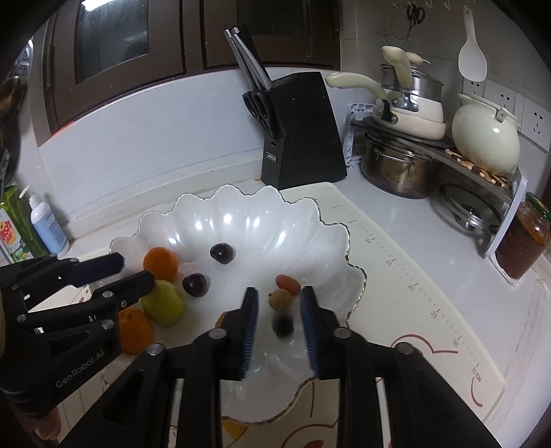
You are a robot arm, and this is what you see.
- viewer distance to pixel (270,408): 99 mm
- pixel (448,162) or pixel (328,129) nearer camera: pixel (448,162)
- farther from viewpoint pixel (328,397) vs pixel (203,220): pixel (203,220)
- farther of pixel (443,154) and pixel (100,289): pixel (443,154)
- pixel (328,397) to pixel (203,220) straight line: 268 mm
